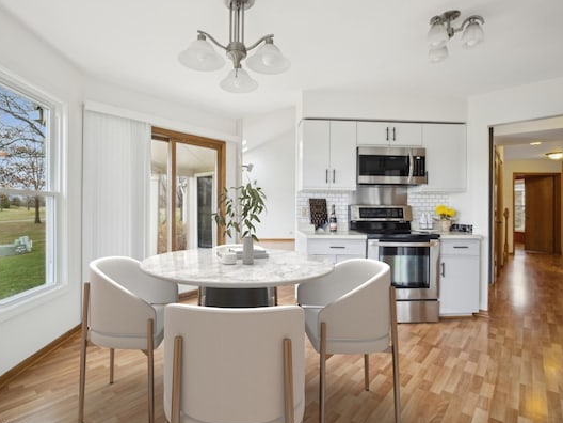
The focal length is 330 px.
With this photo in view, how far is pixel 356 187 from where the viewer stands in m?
3.67

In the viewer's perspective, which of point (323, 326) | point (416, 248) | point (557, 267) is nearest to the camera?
point (323, 326)

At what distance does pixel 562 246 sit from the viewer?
23.2 feet

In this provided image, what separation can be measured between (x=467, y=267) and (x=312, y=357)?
1955 millimetres

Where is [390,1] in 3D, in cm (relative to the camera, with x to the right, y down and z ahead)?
(66, -127, 198)

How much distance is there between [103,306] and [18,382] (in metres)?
1.16

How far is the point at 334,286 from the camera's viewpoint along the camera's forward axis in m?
2.06

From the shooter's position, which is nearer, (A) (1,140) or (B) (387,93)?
(A) (1,140)

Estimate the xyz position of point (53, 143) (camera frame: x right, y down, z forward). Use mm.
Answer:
(-1936, -575, 2726)

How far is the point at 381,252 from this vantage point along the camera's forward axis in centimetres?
332

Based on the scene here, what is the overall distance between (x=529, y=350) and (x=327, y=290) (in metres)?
1.93

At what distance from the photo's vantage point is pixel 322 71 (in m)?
3.01

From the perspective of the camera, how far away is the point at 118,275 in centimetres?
199

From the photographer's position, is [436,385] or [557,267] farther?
[557,267]

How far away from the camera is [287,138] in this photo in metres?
9.34

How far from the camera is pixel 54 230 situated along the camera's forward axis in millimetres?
2714

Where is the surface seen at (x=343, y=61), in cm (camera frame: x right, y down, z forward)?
(53, -128, 281)

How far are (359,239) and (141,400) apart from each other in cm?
230

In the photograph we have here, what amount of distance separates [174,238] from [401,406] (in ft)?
9.68

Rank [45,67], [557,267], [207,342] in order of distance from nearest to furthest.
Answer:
[207,342] < [45,67] < [557,267]

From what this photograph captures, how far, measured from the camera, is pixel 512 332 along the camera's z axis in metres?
3.08

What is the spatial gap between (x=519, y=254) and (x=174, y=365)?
29.7ft

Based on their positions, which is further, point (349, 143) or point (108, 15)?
point (349, 143)
